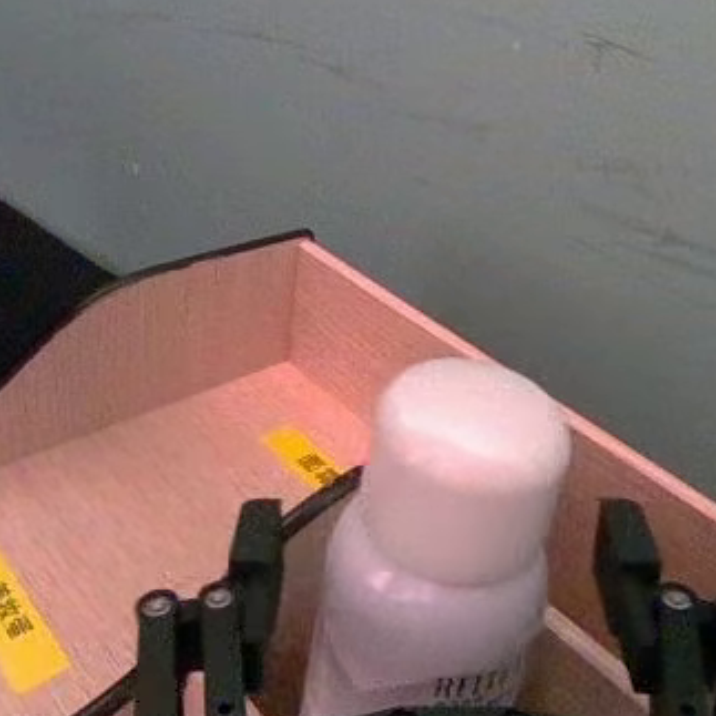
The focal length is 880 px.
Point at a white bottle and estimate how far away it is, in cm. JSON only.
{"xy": [433, 606], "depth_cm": 15.3}
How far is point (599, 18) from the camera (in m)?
0.305
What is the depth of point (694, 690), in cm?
12.4
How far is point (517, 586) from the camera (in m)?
0.157
